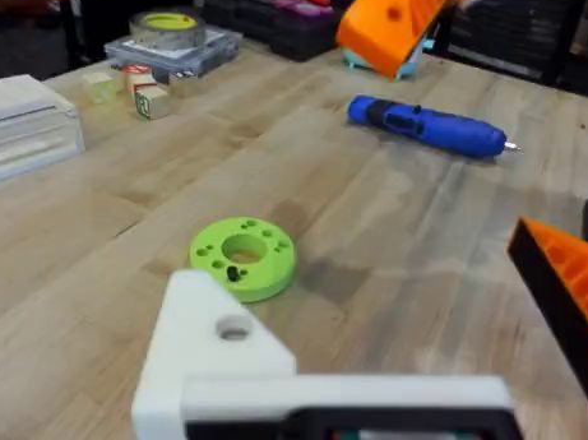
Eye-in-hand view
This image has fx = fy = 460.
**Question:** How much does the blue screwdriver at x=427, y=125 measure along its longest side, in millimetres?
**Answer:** 228 millimeters

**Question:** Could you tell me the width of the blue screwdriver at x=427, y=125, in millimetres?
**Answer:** 44 millimeters

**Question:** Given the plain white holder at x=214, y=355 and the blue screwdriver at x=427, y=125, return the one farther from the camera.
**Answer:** the blue screwdriver

